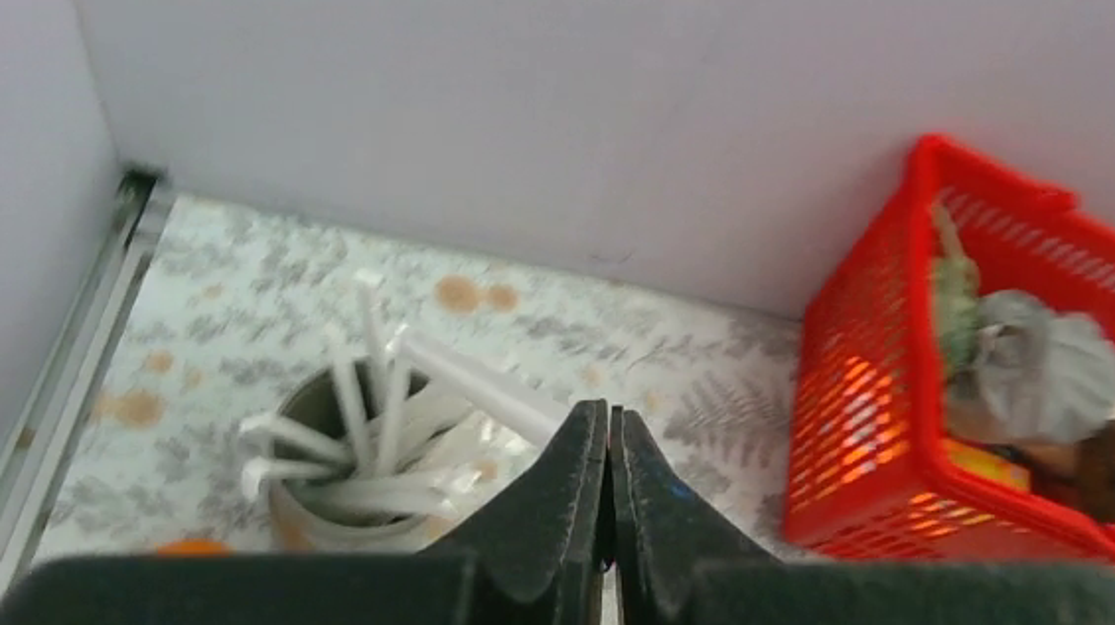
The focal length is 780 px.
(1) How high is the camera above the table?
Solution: 58.1 cm.
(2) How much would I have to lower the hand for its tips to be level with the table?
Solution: 45.1 cm.
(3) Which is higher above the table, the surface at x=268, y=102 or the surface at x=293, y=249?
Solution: The surface at x=268, y=102.
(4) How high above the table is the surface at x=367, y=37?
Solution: 18.9 cm.
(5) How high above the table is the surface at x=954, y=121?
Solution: 25.7 cm.
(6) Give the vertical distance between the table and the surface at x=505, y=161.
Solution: 10.4 cm.
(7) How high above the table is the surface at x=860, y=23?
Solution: 30.8 cm.
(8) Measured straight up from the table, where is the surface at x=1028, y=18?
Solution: 35.2 cm.
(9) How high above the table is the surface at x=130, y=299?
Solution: 0.0 cm.
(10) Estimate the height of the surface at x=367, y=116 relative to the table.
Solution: 11.6 cm.
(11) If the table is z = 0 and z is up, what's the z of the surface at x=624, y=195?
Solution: 9.5 cm.
